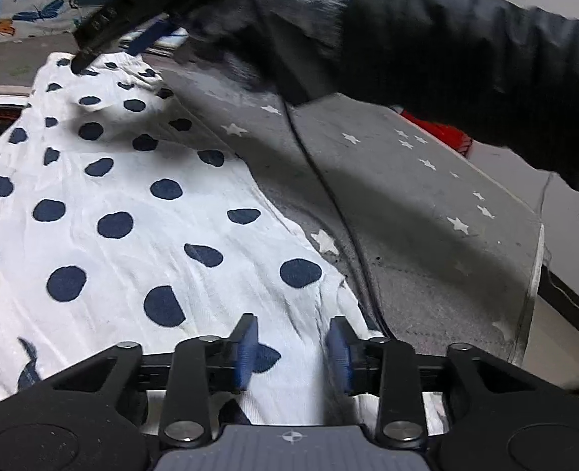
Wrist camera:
[request] need distance the surface at (122, 96) to the surface at (117, 406)
A) 6 cm
B) 10 cm
C) 18 cm
D) 33 cm
[reply] D) 33 cm
[request] Please tell me the depth of the surface at (122, 96) as seen from the camera.
A) 32 cm
B) 56 cm
[reply] A) 32 cm
[request] How far from the surface at (439, 317) is the surface at (176, 163)?
A) 36 cm
B) 21 cm
[reply] B) 21 cm
[request] What's the as-the-crow-flies distance from the surface at (87, 74) to the surface at (95, 312)?
A) 14 cm
B) 30 cm
[reply] B) 30 cm
